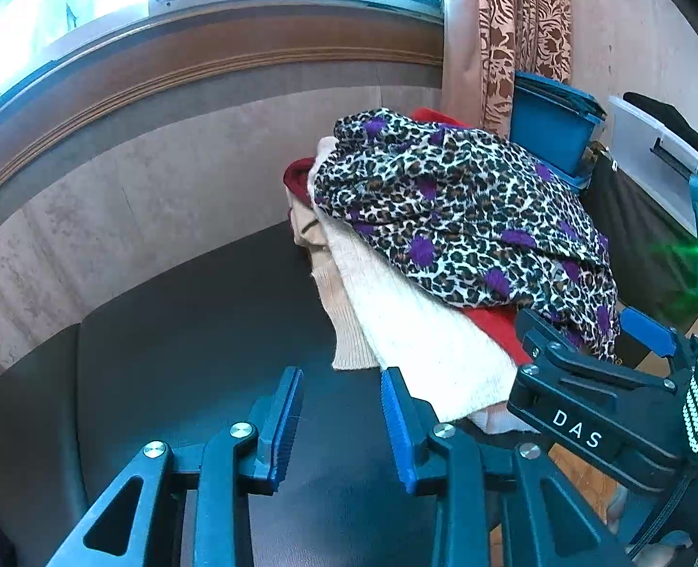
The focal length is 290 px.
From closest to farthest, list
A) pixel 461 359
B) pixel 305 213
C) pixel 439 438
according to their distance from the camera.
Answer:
pixel 439 438, pixel 461 359, pixel 305 213

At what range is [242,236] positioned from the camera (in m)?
0.562

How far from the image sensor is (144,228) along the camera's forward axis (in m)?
0.441

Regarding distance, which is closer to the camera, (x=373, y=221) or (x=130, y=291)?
(x=373, y=221)

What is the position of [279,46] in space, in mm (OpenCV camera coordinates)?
(-117, -412, 375)

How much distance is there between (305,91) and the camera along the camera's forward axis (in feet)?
1.497

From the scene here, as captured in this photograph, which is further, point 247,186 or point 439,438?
point 247,186

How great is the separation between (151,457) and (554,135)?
81.9 cm

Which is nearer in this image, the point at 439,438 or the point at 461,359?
the point at 439,438

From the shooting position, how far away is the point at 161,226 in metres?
0.460

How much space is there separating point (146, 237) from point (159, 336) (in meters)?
0.216

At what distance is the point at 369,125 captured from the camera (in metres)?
0.309

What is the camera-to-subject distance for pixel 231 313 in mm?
393

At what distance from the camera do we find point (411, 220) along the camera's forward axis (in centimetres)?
30.2

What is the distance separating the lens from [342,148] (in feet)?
1.123

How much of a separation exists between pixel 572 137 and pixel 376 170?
56.9 centimetres

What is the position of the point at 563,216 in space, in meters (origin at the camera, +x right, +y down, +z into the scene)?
(0.229, -0.073, 0.247)

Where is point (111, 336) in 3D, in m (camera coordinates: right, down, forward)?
(-0.386, 0.082, 0.357)

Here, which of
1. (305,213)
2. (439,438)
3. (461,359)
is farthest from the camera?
(305,213)

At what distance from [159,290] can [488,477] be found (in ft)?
1.723

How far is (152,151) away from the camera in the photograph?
0.373 m

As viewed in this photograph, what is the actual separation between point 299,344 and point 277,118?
39.7 centimetres

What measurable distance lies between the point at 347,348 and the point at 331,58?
0.512 meters
